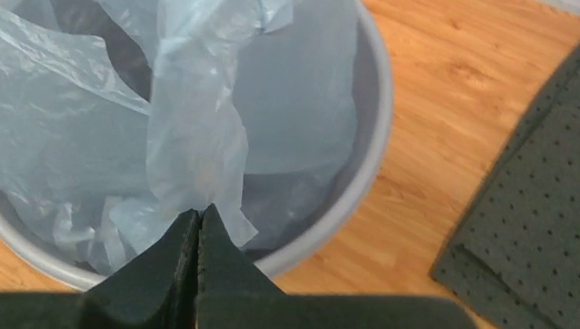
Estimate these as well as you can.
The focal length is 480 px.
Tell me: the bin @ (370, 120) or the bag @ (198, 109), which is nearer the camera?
bag
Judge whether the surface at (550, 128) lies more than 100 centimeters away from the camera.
Nope
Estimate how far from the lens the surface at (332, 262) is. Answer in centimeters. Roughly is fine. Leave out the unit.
50
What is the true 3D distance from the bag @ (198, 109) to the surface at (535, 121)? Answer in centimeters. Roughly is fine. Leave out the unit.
53
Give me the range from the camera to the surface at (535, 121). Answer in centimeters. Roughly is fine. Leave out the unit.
57
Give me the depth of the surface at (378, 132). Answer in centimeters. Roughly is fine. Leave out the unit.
26
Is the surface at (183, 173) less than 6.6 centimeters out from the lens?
Nope
